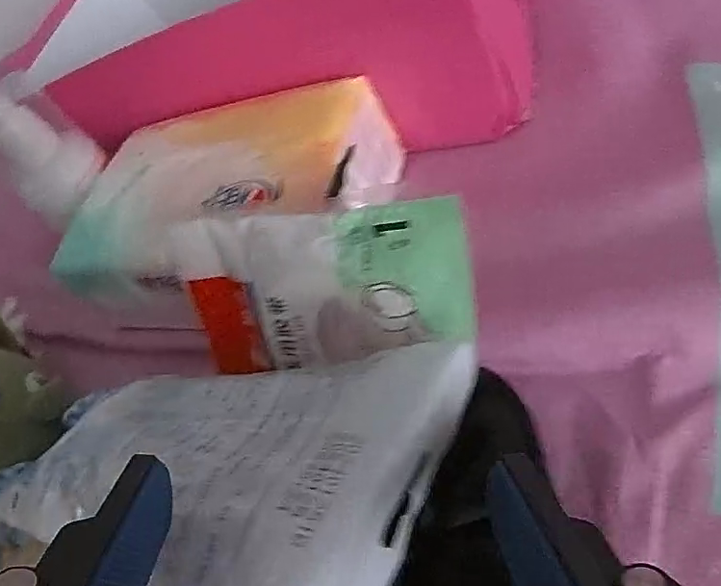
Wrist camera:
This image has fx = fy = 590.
Question: What's the camera's distance to the surface at 139,279, in cm? Number only.
Answer: 21.0

Question: Relative to the camera, is the surface at 634,485 farther off than the surface at 2,333?
Answer: No

Question: Between the surface at 577,202 and the surface at 240,231, which is at greater depth?
Answer: surface at 577,202

Question: quick check: the surface at 135,341 or the surface at 263,145 closer to cam?
Answer: surface at 263,145

Question: Based on this photo, what's the distance between the surface at 135,341 and the surface at 634,485, in cm? Number only.
Answer: 20.6

